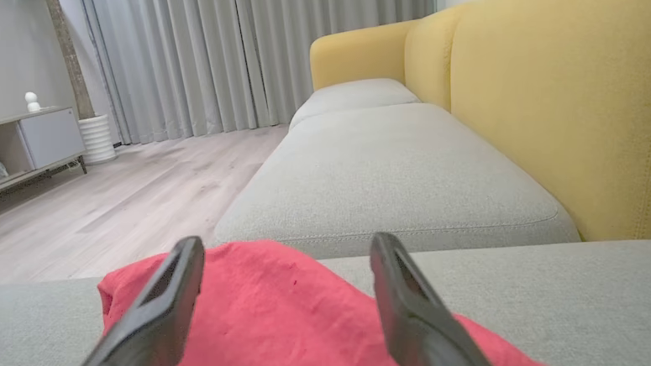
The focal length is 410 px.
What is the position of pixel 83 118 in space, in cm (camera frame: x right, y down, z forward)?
(-189.9, -51.1, 311.4)

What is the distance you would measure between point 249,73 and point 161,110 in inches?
35.69

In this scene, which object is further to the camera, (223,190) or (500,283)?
(223,190)

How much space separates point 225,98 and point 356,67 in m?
1.454

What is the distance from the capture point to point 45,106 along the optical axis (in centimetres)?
297.2

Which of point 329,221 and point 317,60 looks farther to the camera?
point 317,60

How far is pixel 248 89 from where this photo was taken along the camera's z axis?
3701 millimetres

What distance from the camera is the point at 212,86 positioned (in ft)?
12.160

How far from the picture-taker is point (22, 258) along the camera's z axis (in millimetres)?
1525

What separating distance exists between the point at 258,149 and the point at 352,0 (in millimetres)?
1538

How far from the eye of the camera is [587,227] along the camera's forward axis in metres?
0.622

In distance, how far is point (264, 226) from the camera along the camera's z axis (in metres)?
0.652

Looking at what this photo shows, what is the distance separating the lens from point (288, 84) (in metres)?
3.672

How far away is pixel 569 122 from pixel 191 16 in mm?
3515

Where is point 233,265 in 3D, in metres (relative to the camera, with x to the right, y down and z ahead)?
(-0.053, 0.048, 0.235)

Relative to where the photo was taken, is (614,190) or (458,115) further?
(458,115)

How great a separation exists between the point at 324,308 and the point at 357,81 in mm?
2703

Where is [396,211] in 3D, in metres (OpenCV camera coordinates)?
(0.105, 0.044, 0.630)

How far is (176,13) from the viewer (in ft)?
11.651

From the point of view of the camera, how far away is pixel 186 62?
366.3 cm

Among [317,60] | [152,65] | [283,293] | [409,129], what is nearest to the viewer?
[283,293]

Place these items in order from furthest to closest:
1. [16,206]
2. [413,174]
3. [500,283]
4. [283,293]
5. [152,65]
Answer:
[152,65] → [16,206] → [413,174] → [500,283] → [283,293]

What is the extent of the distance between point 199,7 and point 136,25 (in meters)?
0.604
